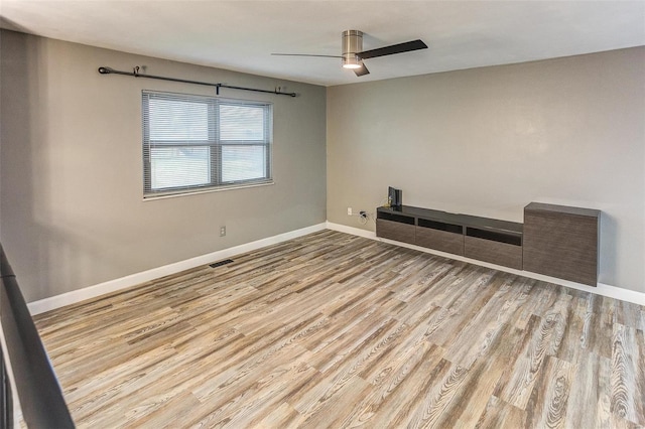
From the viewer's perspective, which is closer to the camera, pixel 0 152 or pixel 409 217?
pixel 0 152

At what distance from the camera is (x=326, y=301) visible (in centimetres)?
354

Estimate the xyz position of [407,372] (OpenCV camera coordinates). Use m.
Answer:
(0.57, 1.06, 2.49)

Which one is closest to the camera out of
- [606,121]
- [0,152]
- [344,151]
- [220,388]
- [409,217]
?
[220,388]

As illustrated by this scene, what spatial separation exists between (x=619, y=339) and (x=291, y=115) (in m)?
4.47

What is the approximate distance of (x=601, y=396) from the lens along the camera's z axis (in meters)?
2.25

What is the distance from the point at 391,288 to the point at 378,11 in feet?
8.35

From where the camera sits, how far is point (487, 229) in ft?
13.6

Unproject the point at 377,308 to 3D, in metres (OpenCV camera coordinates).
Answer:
(0.50, 0.86, 3.39)

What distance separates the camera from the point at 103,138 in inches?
142

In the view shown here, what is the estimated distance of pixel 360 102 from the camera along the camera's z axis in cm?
555

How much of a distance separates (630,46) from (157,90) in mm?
4564

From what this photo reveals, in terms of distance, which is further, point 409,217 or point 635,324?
point 409,217

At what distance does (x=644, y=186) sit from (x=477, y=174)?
1557 millimetres

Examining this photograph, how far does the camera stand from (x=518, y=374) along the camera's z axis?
2.46 metres

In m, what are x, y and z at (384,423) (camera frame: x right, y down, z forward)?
(0.34, 1.16, 2.06)

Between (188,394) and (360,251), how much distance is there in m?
3.16

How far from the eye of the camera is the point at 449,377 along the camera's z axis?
95.9 inches

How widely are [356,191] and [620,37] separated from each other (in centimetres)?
355

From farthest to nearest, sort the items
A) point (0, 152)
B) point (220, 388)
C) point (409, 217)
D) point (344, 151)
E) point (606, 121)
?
1. point (344, 151)
2. point (409, 217)
3. point (606, 121)
4. point (0, 152)
5. point (220, 388)

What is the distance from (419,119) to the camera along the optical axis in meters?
4.95

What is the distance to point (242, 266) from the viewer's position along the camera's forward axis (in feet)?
14.7

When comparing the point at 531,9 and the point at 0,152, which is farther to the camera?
the point at 0,152
